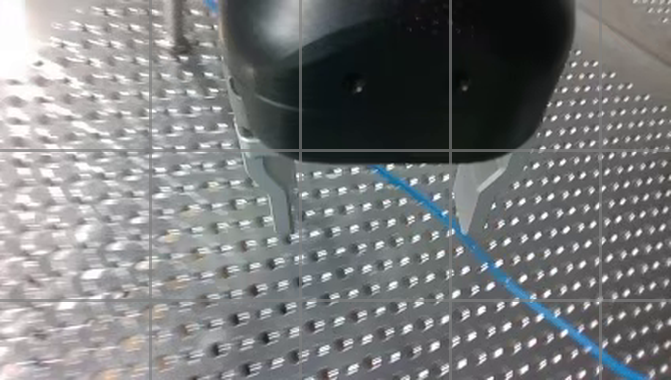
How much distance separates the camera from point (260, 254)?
Roughly 295 millimetres.
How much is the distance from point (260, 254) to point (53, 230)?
Roughly 115 millimetres in a straight line.
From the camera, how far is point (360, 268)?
Roughly 308 millimetres from the viewpoint.
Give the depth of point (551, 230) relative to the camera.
It's 365 millimetres away.
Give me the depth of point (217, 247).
About 289 millimetres.
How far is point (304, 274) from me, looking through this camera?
The camera is 297 millimetres from point (304, 274).
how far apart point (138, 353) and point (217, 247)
They're about 71 millimetres apart.
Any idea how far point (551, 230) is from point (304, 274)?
Best guess: 196 millimetres.
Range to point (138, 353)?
Around 255 millimetres.
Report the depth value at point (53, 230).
268 millimetres from the camera.
